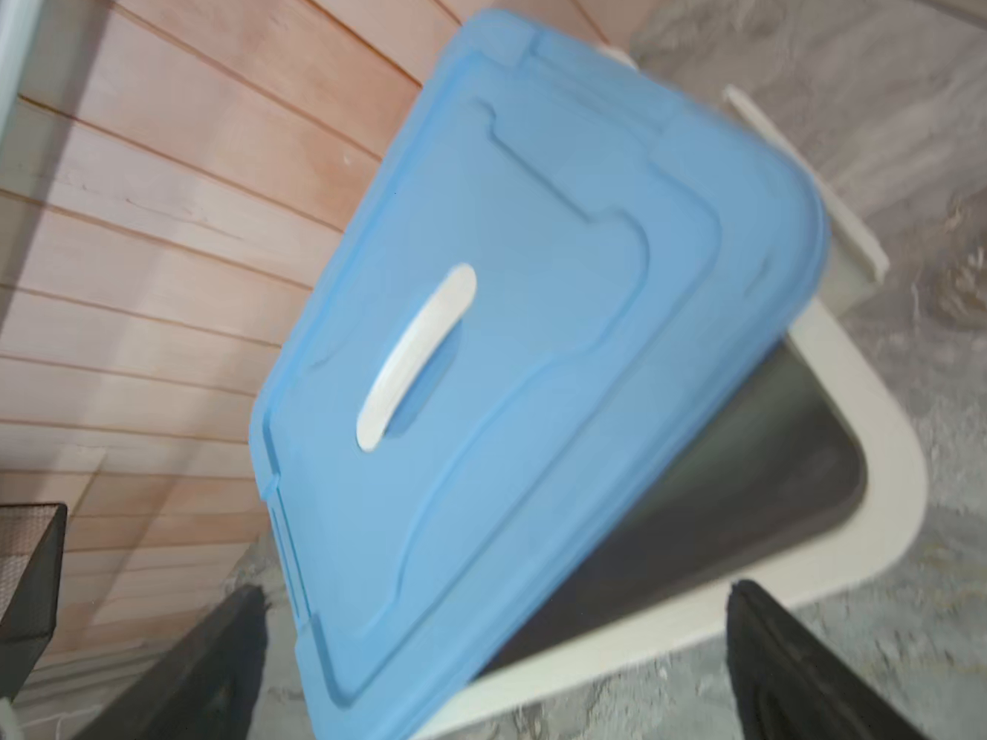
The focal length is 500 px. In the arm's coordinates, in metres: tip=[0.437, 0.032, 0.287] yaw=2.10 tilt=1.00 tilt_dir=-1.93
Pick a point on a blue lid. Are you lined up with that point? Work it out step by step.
Blue lid: at (580, 258)
Where the gripper would land if it went straight down: (727, 535)
Error right in the image ≈ -0.041 m
Error up in the image ≈ 0.105 m
Image right, in the arm's axes = (cos(yaw), sin(yaw)) = (cos(2.10), sin(2.10)) = (-0.505, 0.863)
Image up, in the arm's axes = (-sin(yaw), cos(yaw)) = (-0.863, -0.505)
Move = error right × image right + error up × image up = -0.041 × (-0.505, 0.863) + 0.105 × (-0.863, -0.505) = (-0.070, -0.088) m
New position = tip + move = (0.437, 0.032) + (-0.070, -0.088) = (0.367, -0.056) m
Distance to move = √((-0.070)² + (-0.088)²) = 0.112 m
Lined up (within 0.02 m)? 0.112 ≥ 0.02, so no
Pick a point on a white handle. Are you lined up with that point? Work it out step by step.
White handle: at (451, 299)
Where the gripper would land if it went straight down: (727, 535)
Error right in the image ≈ -0.115 m
Error up in the image ≈ 0.101 m
Image right, in the arm's axes = (cos(yaw), sin(yaw)) = (cos(2.10), sin(2.10)) = (-0.505, 0.863)
Image up, in the arm's axes = (-sin(yaw), cos(yaw)) = (-0.863, -0.505)
Move = error right × image right + error up × image up = -0.115 × (-0.505, 0.863) + 0.101 × (-0.863, -0.505) = (-0.029, -0.150) m
New position = tip + move = (0.437, 0.032) + (-0.029, -0.150) = (0.408, -0.118) m
Distance to move = √((-0.029)² + (-0.150)²) = 0.153 m
Lined up (within 0.02 m)? 0.153 ≥ 0.02, so no
